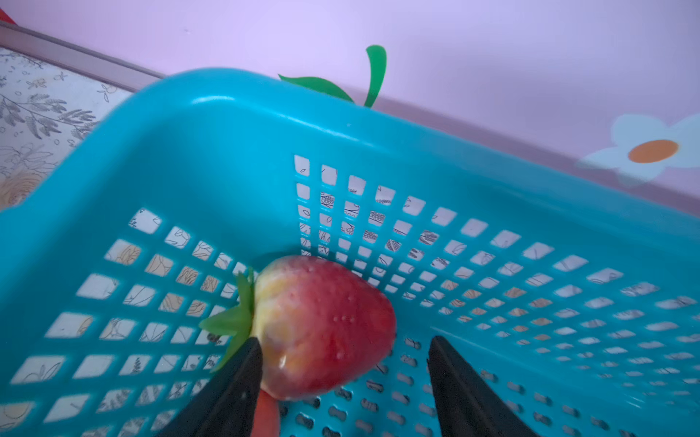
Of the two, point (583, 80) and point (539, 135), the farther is point (539, 135).
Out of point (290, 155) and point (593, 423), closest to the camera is point (290, 155).
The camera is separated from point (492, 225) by 0.081 metres.
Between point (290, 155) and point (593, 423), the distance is 0.207 metres.
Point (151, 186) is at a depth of 0.078 metres.
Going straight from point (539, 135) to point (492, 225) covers 0.125 metres.
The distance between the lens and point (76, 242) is 0.065 metres.
